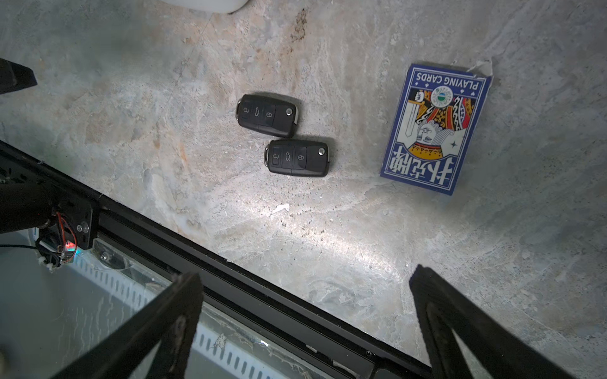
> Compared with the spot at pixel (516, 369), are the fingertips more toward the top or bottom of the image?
top
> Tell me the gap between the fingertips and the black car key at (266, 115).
7.2in
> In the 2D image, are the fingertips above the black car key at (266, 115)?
no
